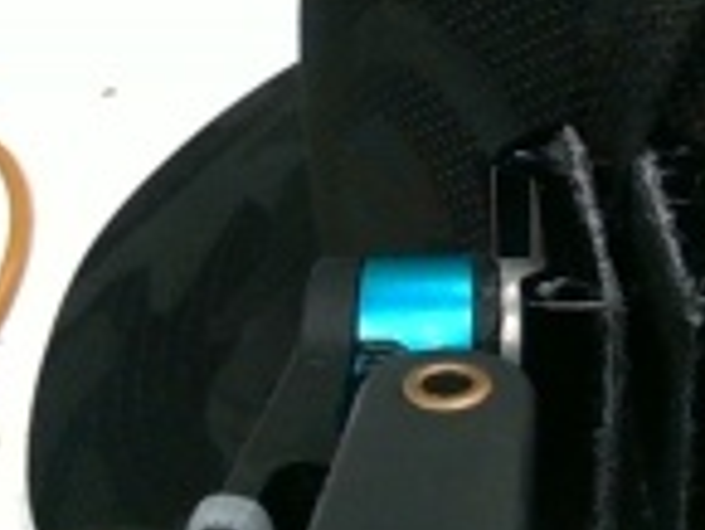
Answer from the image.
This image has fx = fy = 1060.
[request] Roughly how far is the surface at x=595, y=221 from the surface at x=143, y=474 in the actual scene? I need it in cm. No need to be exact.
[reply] Around 13 centimeters, point to point.
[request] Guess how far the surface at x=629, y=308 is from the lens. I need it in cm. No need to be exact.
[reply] About 9 centimeters from the camera.
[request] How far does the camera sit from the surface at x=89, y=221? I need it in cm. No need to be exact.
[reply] 27 centimeters from the camera.
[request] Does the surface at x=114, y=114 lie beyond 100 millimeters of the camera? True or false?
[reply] true
